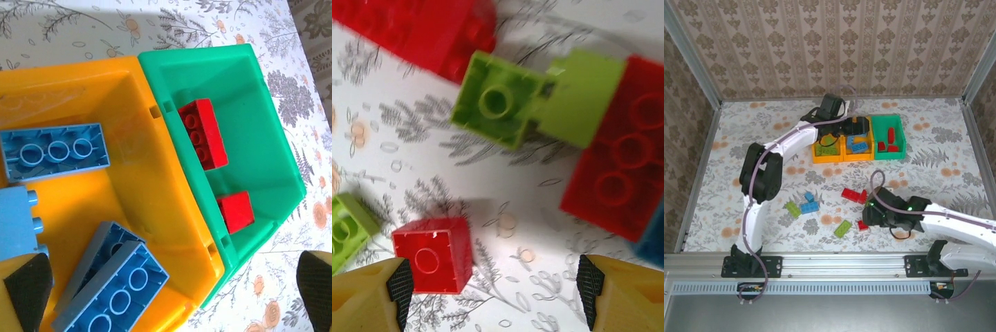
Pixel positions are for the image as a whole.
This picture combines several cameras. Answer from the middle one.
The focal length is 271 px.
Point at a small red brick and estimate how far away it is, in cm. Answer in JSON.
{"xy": [433, 263], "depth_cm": 13.0}
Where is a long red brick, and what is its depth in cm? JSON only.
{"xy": [642, 156], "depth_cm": 10.2}
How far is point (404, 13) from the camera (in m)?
0.12
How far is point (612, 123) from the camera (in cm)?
10.4
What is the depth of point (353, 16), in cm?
12.7
